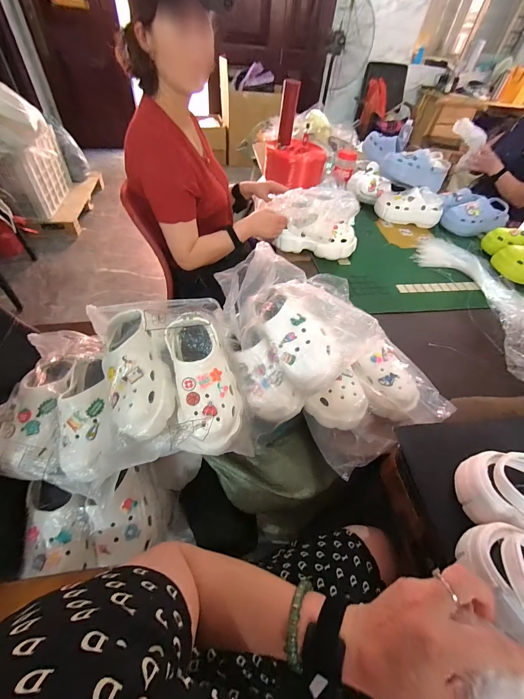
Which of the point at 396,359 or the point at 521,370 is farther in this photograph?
the point at 521,370

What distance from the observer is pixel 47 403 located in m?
0.517

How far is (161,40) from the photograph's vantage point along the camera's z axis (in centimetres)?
61.5

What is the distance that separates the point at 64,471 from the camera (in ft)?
1.614

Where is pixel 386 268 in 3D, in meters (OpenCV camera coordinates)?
(0.420, -0.273, 0.968)

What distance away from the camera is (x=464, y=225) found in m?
1.114

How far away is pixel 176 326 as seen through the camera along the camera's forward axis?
54.4 centimetres

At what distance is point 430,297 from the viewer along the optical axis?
906 millimetres

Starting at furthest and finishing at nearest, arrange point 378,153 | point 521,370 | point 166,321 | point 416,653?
point 378,153
point 521,370
point 166,321
point 416,653

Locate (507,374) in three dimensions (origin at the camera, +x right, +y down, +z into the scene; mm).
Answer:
(602, 62, 706)

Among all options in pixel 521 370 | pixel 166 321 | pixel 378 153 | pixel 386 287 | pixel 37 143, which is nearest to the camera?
pixel 166 321

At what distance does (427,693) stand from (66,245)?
7.876 feet

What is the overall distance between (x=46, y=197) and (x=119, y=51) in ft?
5.160

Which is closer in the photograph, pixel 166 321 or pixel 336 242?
pixel 166 321

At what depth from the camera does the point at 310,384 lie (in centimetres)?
51.7

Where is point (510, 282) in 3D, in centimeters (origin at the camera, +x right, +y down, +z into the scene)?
(80.1, -21.5, 92.9)

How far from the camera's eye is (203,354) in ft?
1.713

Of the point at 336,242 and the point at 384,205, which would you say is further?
the point at 384,205

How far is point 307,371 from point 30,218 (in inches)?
82.82

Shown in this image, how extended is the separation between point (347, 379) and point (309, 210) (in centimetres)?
57.1

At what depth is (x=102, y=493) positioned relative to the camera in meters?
0.497

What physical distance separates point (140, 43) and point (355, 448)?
3.242ft

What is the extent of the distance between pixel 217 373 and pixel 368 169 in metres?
1.232
